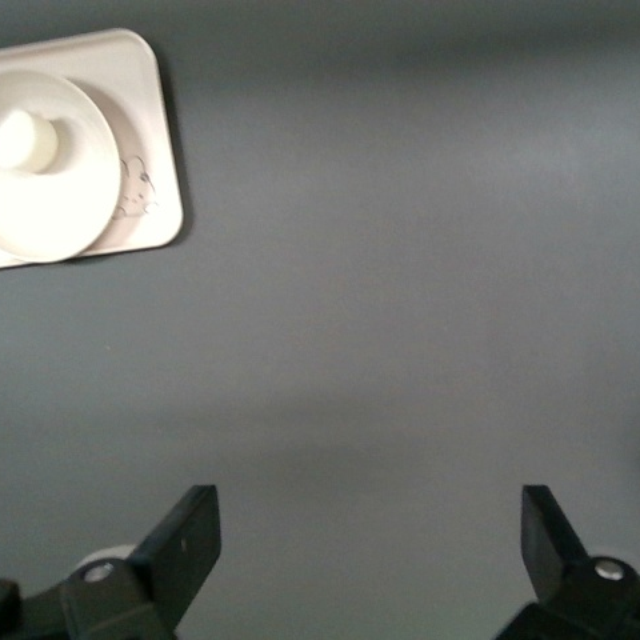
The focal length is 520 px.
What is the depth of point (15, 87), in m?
0.535
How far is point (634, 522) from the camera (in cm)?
56.6
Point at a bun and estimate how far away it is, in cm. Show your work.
Position in the image: (20, 139)
Edges: (13, 171), (34, 115)
Span in pixels = sqrt((34 - 13)**2 + (171 - 115)**2) = 60 px
Physical span ~ 6.1 cm
Depth = focal length * physical span / span in pixels = 520 * 6.1 / 60 = 52.9 cm
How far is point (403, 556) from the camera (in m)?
0.597
